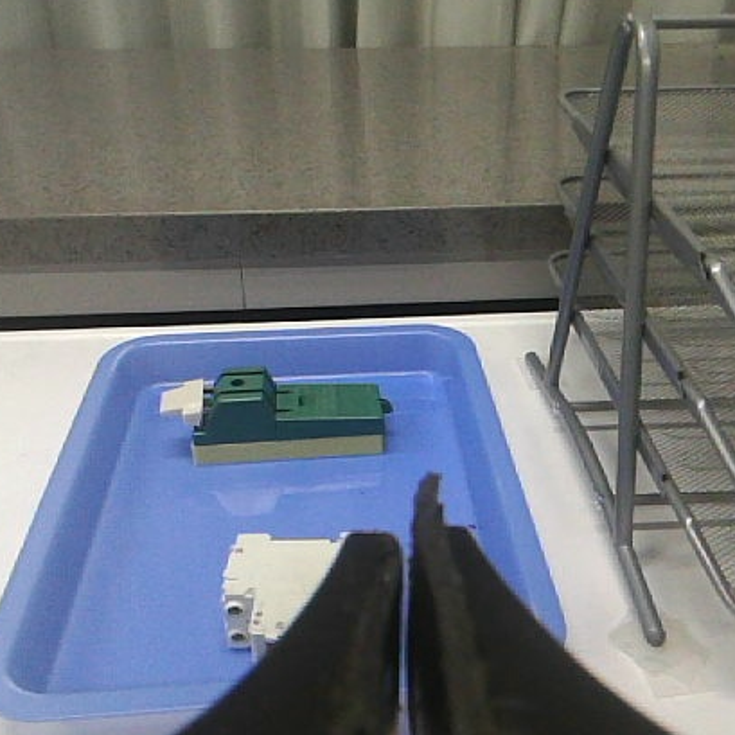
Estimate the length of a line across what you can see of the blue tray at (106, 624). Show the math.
True span ~ 26.7 cm
Edges: (21, 552), (510, 455)
Span in the image = sqrt((510 - 21)**2 + (552 - 455)**2) = 499 px
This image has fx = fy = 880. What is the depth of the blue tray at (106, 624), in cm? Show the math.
Distance from the camera = focal length * true span / span in the image = 880 * 26.7 / 499 = 47.1 cm
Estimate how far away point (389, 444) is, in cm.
57.2
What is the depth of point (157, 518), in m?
0.51
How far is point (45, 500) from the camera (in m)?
0.48
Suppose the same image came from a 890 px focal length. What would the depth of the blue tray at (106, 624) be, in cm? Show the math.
Distance from the camera = focal length * true span / span in the image = 890 * 26.7 / 499 = 47.6 cm
